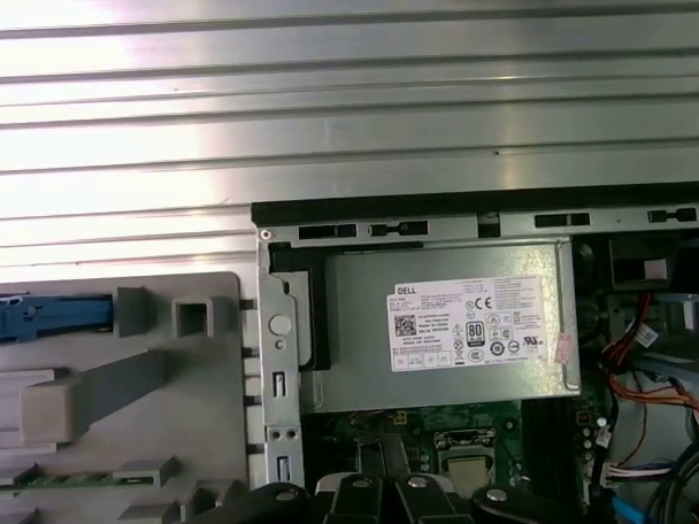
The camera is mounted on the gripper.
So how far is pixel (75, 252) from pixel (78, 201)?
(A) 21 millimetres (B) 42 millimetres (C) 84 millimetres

(B)

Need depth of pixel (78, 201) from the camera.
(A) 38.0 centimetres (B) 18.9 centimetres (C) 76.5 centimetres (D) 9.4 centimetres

(A)

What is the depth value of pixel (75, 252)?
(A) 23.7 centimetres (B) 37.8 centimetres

(B)

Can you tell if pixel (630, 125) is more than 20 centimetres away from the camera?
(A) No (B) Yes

(B)

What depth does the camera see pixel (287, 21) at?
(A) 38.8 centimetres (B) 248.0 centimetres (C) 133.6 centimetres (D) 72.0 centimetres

(A)

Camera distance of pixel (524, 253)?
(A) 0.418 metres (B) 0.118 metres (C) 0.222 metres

(C)

